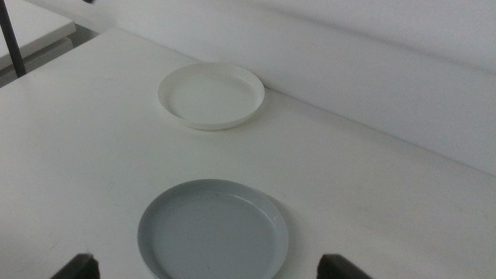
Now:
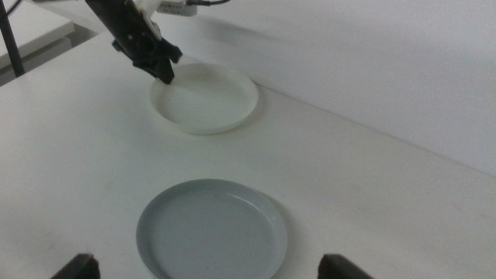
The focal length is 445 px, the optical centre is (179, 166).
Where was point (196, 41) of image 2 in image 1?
[197, 40]
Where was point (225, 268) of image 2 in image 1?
[226, 269]
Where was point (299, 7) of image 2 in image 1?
[301, 6]
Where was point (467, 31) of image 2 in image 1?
[470, 30]
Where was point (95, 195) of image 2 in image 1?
[96, 195]
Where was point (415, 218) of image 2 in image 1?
[417, 218]
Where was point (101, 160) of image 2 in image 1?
[102, 160]
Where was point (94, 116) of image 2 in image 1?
[95, 116]
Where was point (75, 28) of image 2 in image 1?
[76, 28]
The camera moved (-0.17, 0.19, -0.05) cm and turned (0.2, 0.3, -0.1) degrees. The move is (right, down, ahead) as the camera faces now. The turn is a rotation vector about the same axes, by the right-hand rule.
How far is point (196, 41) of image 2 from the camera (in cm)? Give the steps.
Match in image 1: (197, 40)
Lens distortion: small
Without the rotation = (197, 40) rotated by (-0.2, -0.3, 0.1) degrees = (195, 42)
Disparity in x = 195 − 196 = -1 px, too small to triangulate
Depth by eye ≈ 85.0 cm
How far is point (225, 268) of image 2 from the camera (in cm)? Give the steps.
Match in image 1: (226, 269)
Lens distortion: small
Without the rotation = (226, 269) rotated by (-0.2, -0.3, 0.1) degrees = (224, 271)
Disparity in y = 271 − 268 = 3 px, too small to triangulate
Depth by eye ≈ 52.6 cm
